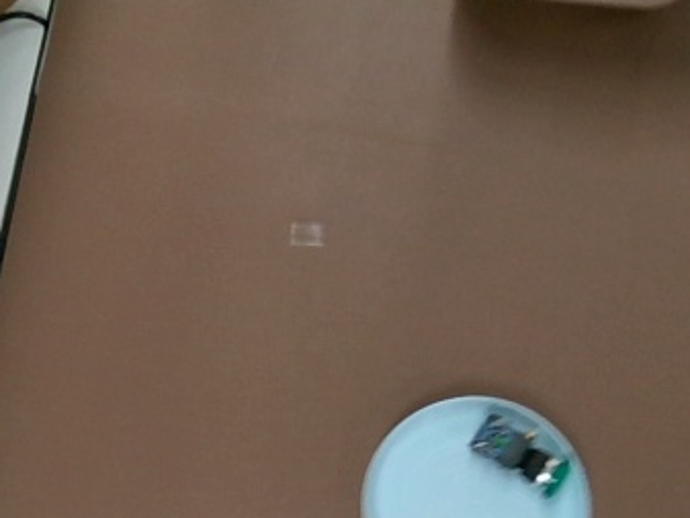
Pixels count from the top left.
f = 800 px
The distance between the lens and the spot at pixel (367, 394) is 0.692 meters.
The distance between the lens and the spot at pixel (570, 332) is 0.691 meters.
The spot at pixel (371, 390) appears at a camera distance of 0.693 meters.
